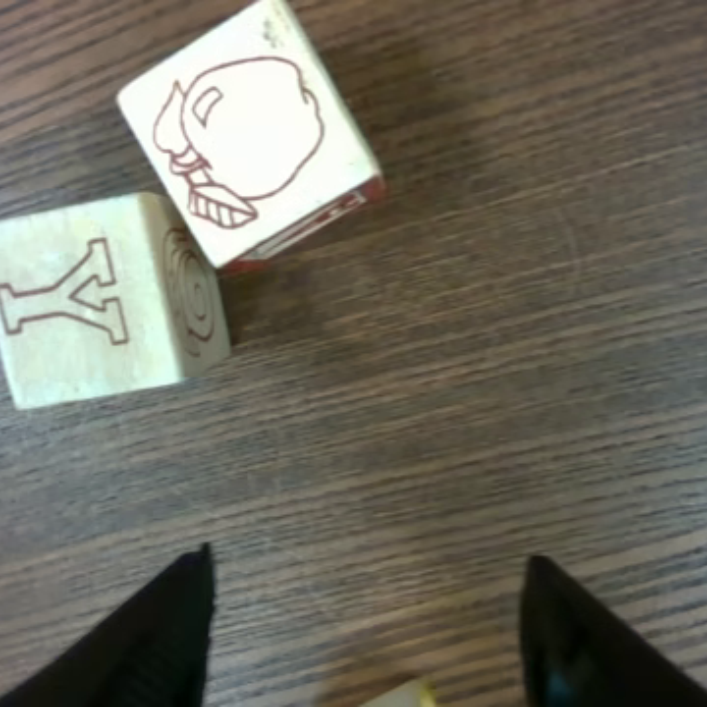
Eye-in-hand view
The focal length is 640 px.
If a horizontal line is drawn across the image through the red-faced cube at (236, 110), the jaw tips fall below it.
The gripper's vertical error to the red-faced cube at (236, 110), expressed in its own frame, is 65 millimeters up.
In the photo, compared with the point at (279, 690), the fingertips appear higher.
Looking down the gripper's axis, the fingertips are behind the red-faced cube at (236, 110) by 27 millimeters.
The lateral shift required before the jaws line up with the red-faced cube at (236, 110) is 19 millimeters to the left.
